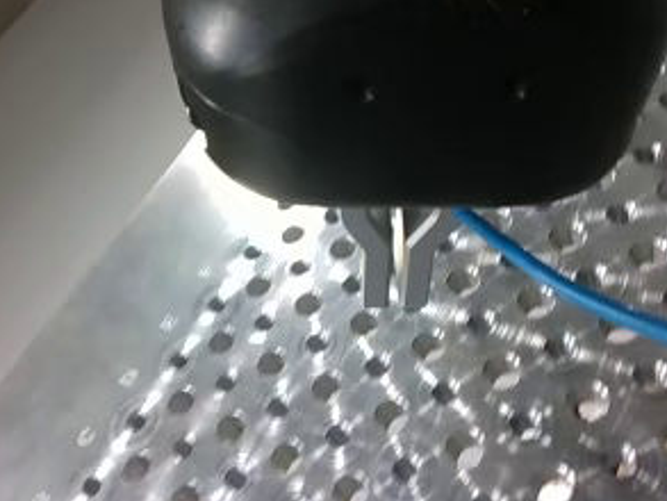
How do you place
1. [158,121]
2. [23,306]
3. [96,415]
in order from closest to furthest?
[96,415] → [23,306] → [158,121]

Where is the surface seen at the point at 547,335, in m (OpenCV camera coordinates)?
(0.051, 0.020, 0.164)

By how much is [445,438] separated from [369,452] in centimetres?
1.8

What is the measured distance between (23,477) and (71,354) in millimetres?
40

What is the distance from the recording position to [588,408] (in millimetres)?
150

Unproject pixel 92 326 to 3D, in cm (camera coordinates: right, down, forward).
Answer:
(-7.9, 2.5, 22.7)

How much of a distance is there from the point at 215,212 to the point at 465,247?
91mm

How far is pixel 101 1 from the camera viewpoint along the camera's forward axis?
6.993 ft

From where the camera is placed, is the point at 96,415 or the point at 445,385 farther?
the point at 96,415

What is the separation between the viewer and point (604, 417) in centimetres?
14.8

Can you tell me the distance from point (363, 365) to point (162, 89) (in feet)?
5.268

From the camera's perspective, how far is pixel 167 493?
0.178m

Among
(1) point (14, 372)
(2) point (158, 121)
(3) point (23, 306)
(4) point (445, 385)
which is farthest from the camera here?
(2) point (158, 121)

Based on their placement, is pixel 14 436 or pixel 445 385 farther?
pixel 14 436

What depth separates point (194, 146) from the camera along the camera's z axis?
0.266 metres

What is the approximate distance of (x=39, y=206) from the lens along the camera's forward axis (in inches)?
62.57

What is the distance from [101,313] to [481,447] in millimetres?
135

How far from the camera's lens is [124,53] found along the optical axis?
6.124 feet

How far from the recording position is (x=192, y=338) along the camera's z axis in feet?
0.679

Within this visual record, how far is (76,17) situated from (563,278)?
2.254 metres

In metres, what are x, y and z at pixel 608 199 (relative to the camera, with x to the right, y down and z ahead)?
(0.071, -0.013, 0.179)

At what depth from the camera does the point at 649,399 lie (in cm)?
14.6

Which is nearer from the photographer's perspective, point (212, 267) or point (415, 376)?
point (415, 376)
